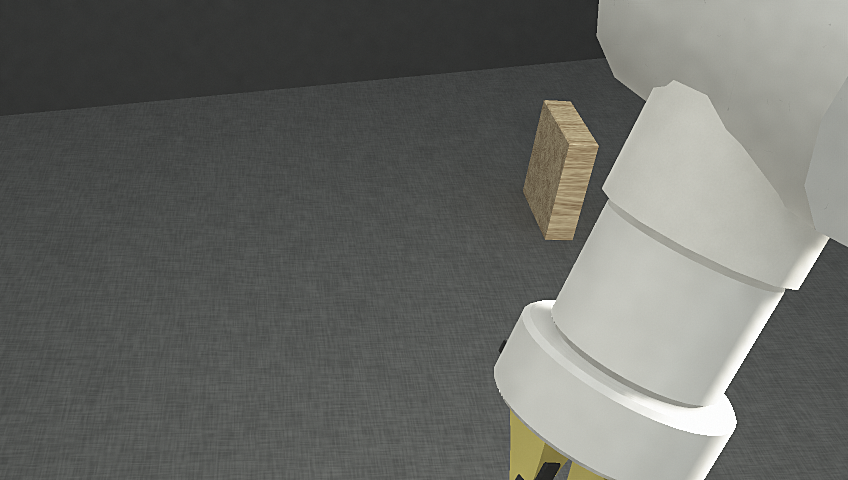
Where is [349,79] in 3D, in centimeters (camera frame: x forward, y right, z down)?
(357.6, -29.9, -64.5)

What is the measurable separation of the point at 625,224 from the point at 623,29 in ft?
0.207

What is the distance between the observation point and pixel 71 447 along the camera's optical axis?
6.242ft

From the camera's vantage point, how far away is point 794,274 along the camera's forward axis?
0.267 metres

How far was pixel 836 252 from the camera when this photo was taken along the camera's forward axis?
300.3cm

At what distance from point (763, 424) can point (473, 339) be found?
30.12 inches

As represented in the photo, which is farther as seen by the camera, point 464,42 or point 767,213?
point 464,42

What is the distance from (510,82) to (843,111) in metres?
3.648

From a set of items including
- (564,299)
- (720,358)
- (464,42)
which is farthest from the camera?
(464,42)

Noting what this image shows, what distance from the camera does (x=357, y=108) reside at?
3.403 meters

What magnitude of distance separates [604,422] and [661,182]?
7.4 centimetres

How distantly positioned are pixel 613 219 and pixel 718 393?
0.065 metres

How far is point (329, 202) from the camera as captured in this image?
2.833 meters

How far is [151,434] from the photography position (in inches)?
77.21

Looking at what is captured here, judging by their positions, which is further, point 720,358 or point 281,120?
point 281,120

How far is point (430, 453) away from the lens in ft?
6.645

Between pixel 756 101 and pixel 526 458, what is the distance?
0.157 m

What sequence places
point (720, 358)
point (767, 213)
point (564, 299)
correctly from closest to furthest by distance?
point (767, 213) → point (720, 358) → point (564, 299)

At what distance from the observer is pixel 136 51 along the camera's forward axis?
3.095 metres

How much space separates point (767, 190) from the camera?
0.824 ft

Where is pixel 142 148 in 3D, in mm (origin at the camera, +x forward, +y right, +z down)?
(2949, -933, -303)

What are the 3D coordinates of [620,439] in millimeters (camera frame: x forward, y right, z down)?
(270, 60, 60)

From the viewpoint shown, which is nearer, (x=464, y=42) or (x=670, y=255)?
(x=670, y=255)
